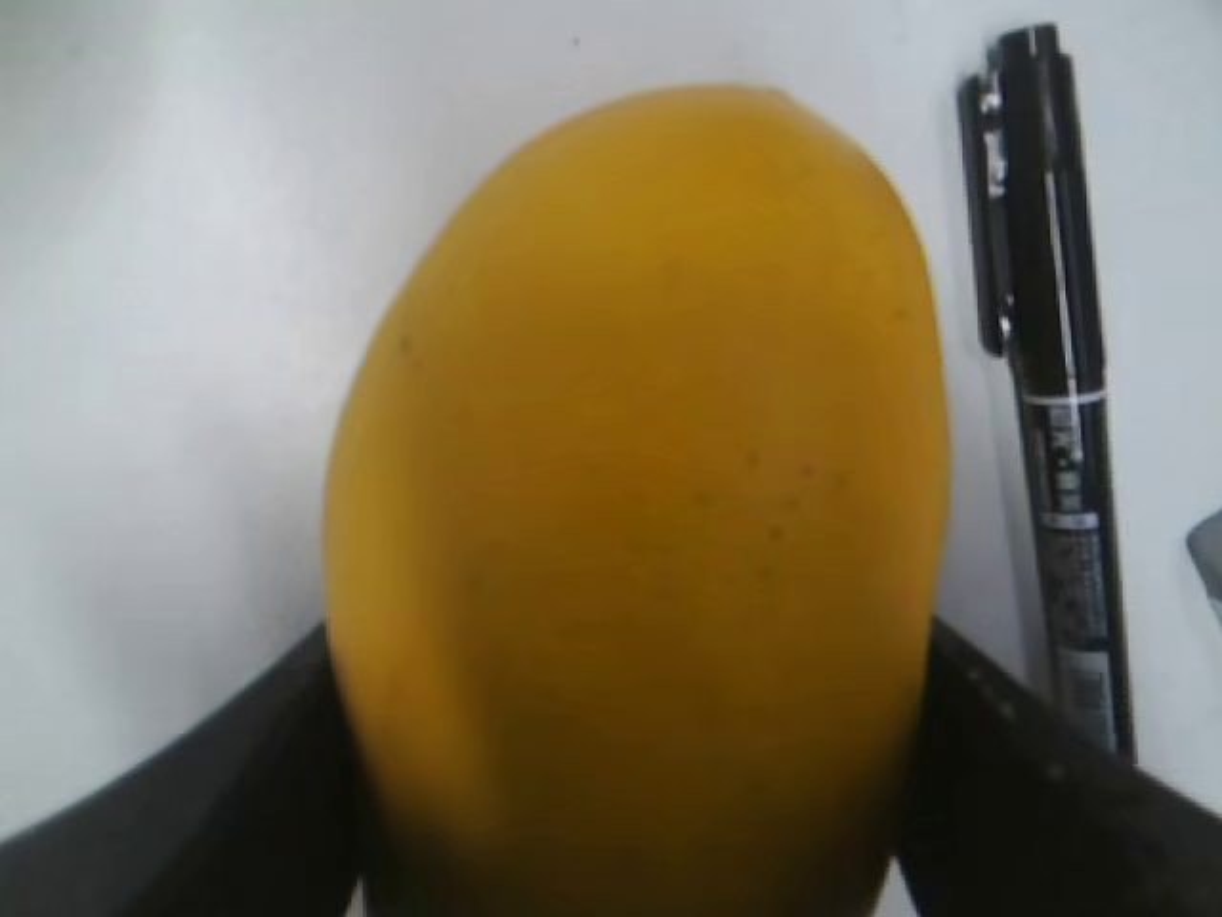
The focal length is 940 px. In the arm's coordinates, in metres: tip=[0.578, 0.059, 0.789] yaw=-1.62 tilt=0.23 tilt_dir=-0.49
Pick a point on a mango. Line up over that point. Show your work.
Mango: pixel (642, 497)
Where the gripper would land: (632, 702)
Offset right in the image ≈ -0.004 m
Offset up in the image ≈ 0.036 m
Image right, in the arm's axes = (cos(yaw), sin(yaw)) = (cos(-1.62), sin(-1.62)) = (-0.049, -0.999)
Image up, in the arm's axes = (-sin(yaw), cos(yaw)) = (0.999, -0.049)
Move = offset right * image right + offset up * image up = -0.004 * (-0.049, -0.999) + 0.036 * (0.999, -0.049) = (0.036, 0.002) m
New position = tip + move = (0.578, 0.059) + (0.036, 0.002) = (0.614, 0.061) m
Distance to move = sqrt(0.036^2 + 0.002^2) = 0.036 m
Already lined up (within 0.02 m)? 0.036 >= 0.02, so no
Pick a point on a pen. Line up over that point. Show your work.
Pen: pixel (1049, 344)
Where the gripper would land: (632, 702)
Offset right in the image ≈ 0.057 m
Offset up in the image ≈ 0.045 m
Image right, in the arm's axes = (cos(yaw), sin(yaw)) = (cos(-1.62), sin(-1.62)) = (-0.049, -0.999)
Image up, in the arm's axes = (-sin(yaw), cos(yaw)) = (0.999, -0.049)
Move = offset right * image right + offset up * image up = 0.057 * (-0.049, -0.999) + 0.045 * (0.999, -0.049) = (0.042, -0.059) m
New position = tip + move = (0.578, 0.059) + (0.042, -0.059) = (0.620, 0.000) m
Distance to move = sqrt(0.042^2 + (-0.059)^2) = 0.072 m
Already lined up (within 0.02 m)? 0.072 >= 0.02, so no
